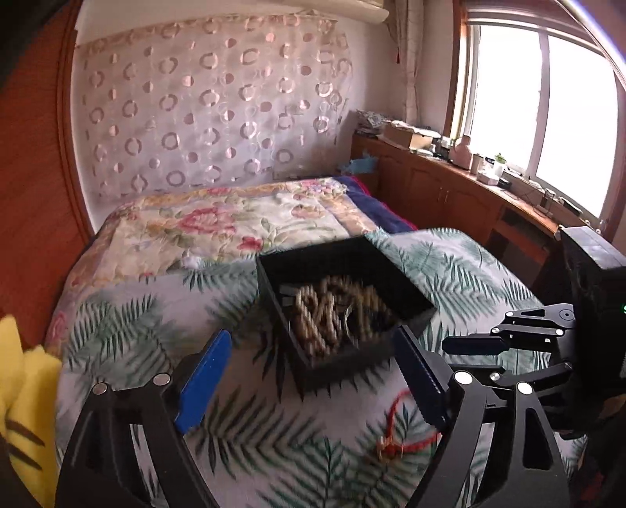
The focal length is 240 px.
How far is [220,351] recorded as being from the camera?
0.10 m

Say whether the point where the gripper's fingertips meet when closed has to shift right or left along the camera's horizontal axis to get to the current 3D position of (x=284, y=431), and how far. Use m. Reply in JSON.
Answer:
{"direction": "left", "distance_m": 0.021}

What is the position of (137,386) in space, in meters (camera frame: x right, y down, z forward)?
(-0.160, 0.110, 0.155)

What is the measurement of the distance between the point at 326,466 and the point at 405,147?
1.83 m

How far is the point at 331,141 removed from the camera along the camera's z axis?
1930 mm

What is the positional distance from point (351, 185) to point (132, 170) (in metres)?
1.69

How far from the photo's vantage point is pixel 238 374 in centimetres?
18.7

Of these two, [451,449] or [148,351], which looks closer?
[451,449]

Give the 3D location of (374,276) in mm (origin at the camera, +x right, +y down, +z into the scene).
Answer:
(68, 12, 258)

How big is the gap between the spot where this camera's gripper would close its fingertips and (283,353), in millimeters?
93

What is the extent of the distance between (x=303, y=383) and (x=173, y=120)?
1967 millimetres

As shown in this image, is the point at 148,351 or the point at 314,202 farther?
the point at 314,202

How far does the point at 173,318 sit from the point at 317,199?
1065 mm

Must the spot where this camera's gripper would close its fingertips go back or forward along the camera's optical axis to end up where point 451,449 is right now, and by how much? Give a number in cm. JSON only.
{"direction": "back", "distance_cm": 9.1}

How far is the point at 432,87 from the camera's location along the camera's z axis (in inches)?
55.58

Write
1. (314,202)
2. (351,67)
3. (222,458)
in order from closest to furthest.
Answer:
(222,458) → (314,202) → (351,67)

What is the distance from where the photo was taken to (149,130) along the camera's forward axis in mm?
1294

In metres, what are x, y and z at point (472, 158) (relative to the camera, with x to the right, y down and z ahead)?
(1.056, -0.712, 1.217)

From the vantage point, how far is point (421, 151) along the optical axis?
1442mm

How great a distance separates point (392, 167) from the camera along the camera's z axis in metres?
1.65

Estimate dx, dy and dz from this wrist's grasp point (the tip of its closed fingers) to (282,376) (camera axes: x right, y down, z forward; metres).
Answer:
(-0.025, 0.060, 0.059)

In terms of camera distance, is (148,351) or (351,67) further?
(351,67)

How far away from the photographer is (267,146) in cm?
178.9

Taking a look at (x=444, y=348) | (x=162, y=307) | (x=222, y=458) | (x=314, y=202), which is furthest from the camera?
(x=314, y=202)

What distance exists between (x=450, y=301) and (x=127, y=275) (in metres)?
0.84

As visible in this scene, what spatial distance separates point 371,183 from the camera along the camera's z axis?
179.5 cm

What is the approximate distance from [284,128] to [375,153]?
2.548 ft
